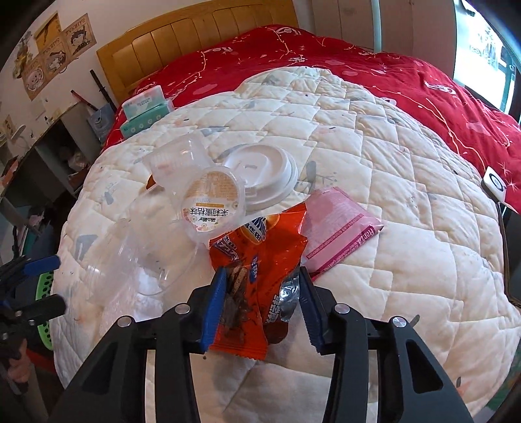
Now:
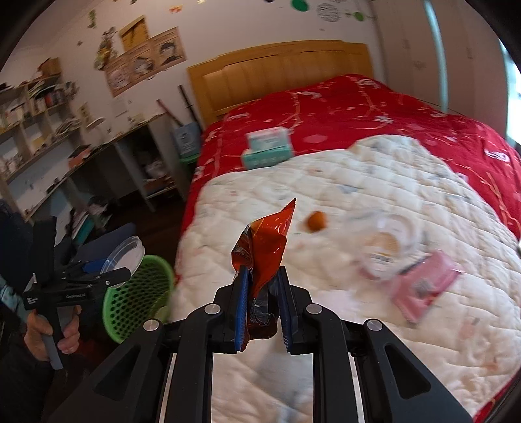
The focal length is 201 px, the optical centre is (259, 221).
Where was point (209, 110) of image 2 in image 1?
[121, 88]
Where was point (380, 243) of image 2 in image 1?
[205, 190]
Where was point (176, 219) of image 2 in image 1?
hidden
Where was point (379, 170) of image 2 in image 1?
[264, 103]
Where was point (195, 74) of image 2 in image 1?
[105, 55]
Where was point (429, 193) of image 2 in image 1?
[331, 116]
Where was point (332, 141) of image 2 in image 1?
[222, 86]
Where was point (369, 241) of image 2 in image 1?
[189, 190]
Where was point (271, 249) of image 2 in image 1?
moved
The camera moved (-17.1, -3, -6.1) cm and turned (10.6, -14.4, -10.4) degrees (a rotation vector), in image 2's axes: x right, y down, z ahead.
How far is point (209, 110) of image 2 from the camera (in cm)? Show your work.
Match in image 1: (121, 88)
Lens distortion: too large to triangulate
Depth ≈ 152.3 cm
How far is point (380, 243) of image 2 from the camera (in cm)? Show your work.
Match in image 1: (205, 190)
Lens distortion: too large to triangulate
Depth ≈ 24.5 cm
